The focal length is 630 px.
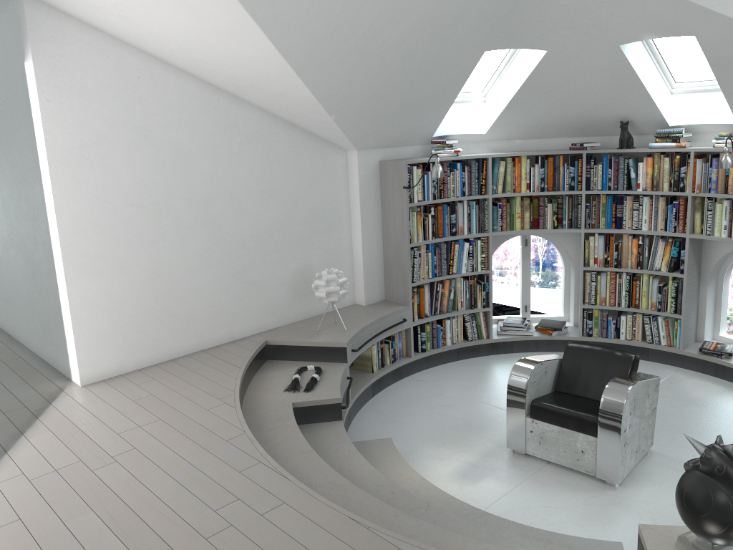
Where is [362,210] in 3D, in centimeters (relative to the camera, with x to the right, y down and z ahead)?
(-4, -42, 593)

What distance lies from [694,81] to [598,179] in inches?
45.6

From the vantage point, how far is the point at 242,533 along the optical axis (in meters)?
2.76

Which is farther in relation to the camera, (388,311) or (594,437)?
(388,311)

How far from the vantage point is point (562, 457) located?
436 centimetres

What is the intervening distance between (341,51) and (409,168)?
1.83 meters

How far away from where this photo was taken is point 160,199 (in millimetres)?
4695

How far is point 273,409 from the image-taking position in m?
4.35

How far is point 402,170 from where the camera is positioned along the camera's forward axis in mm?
5787

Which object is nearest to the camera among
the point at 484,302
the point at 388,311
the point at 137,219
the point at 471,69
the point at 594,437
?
the point at 594,437

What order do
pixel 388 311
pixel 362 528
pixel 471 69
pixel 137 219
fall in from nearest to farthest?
pixel 362 528, pixel 137 219, pixel 471 69, pixel 388 311

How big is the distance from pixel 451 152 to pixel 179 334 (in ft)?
9.85

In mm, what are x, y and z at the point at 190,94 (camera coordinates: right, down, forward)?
(-1323, -1207, 4756)

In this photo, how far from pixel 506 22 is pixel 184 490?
12.6 feet

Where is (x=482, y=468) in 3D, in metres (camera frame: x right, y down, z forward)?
(0.81, 1.49, 4.45)

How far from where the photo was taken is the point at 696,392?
216 inches

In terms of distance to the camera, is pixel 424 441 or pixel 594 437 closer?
pixel 594 437

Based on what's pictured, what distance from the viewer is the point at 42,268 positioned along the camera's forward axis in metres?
4.62

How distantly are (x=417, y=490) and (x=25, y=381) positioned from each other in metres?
2.93

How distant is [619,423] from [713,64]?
286 centimetres

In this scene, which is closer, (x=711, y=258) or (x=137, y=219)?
(x=137, y=219)

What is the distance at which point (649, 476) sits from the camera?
14.0 feet

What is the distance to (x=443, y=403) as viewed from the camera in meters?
5.50
